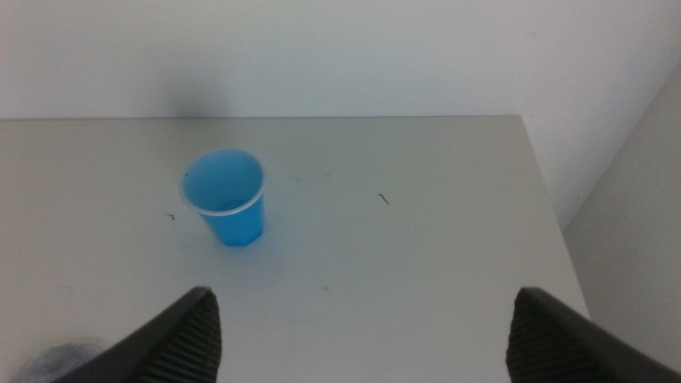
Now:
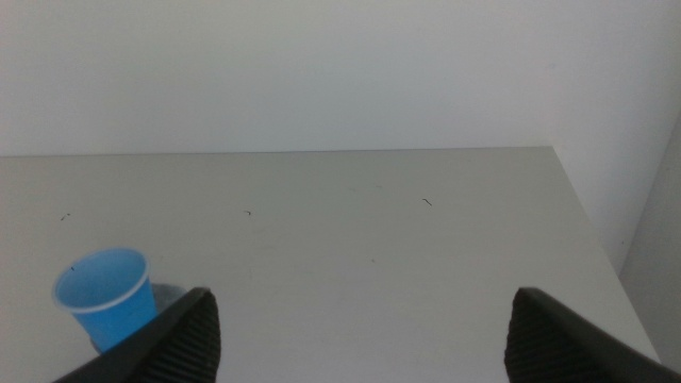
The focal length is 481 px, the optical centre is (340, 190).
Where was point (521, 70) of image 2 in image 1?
[496, 39]
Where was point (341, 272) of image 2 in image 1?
[291, 315]
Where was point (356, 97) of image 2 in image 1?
[298, 68]
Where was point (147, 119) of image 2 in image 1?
[31, 97]
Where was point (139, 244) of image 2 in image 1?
[48, 283]
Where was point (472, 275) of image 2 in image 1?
[435, 310]
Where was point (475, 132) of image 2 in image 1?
[437, 102]
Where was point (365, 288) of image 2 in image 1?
[319, 337]
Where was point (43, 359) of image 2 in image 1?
out of view
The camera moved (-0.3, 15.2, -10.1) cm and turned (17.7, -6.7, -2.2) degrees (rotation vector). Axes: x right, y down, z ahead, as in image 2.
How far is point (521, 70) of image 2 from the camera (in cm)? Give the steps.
Match in image 1: (496, 39)
Lens distortion: small
With the camera's turn undone = (496, 39) rotated by (-17.7, 6.7, 2.2) degrees = (555, 196)
Disparity in y = 196 − 70 = 126 px
Pixels from centre = 196 − 190 = 6 px
Depth = (focal length × move down − pixels from centre × move ahead) ÷ disparity = (481 × 15.2 − 6 × (-10.1)) ÷ 126 = (7311.2 − (-60.6)) ÷ 126 = 7371.8 ÷ 126 = 58.5 cm
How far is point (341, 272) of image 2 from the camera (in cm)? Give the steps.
Match in image 1: (291, 315)
Lens distortion: small
With the camera's turn undone = (291, 315) rotated by (-17.7, 6.7, 2.2) degrees = (336, 491)
Disparity in y = 491 − 272 = 219 px
Pixels from centre = 491 − 190 = 301 px
Depth = (focal length × move down − pixels from centre × move ahead) ÷ disparity = (481 × 15.2 − 301 × (-10.1)) ÷ 219 = (7311.2 − (-3040.1)) ÷ 219 = 10351.3 ÷ 219 = 47.3 cm
